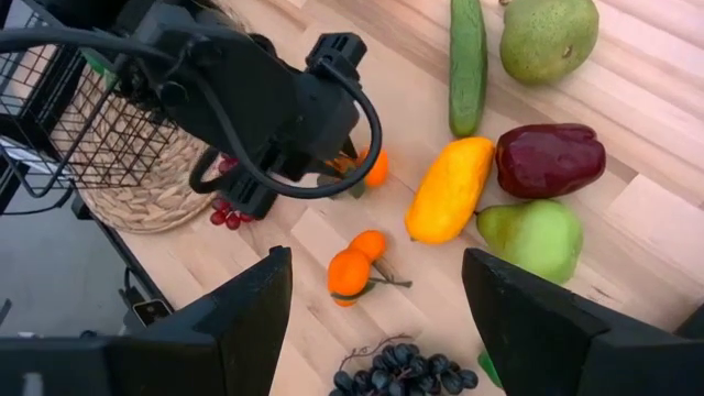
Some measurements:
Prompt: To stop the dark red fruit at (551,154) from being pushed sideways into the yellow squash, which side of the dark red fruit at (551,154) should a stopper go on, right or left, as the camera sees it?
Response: left

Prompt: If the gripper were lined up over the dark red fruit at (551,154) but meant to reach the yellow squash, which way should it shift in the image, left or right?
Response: left

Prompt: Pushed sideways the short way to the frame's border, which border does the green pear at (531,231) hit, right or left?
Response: right

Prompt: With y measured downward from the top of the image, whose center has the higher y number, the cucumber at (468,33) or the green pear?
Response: the green pear

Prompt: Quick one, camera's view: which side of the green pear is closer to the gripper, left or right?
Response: left

